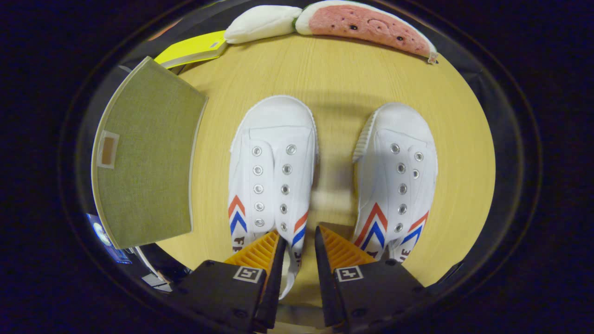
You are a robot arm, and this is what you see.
The point at (261, 67) is at a depth of 0.175 meters.
The point at (177, 183) sits 0.152 meters from the camera.
The distance separating the point at (255, 271) and the point at (399, 112) is roughly 0.168 meters.
The camera is separated from the desk at pixel (334, 74) by 0.153 meters.
The point at (229, 246) sits 0.157 meters from the camera.
Out of the point at (309, 162) and the point at (249, 96), the one further from the camera is the point at (249, 96).
